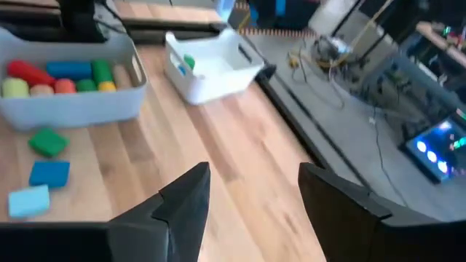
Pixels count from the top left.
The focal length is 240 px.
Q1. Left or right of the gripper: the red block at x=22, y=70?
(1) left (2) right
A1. (1) left

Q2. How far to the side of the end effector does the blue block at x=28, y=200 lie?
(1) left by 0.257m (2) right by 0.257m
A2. (1) left by 0.257m

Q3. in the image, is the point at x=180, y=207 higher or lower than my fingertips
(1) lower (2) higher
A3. (1) lower

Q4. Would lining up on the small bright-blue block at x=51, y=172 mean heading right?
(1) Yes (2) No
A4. (2) No

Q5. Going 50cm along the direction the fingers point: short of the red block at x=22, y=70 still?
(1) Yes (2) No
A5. (2) No

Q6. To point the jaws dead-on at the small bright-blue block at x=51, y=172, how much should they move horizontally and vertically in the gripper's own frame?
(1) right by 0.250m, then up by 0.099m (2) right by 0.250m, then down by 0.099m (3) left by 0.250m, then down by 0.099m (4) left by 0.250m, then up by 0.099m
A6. (3) left by 0.250m, then down by 0.099m

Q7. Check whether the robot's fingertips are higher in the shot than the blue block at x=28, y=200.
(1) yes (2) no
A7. (1) yes

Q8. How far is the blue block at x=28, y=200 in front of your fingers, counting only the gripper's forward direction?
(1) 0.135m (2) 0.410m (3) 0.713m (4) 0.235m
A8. (1) 0.135m

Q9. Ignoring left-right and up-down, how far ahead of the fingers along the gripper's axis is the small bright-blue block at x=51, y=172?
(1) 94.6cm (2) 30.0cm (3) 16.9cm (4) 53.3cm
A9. (3) 16.9cm

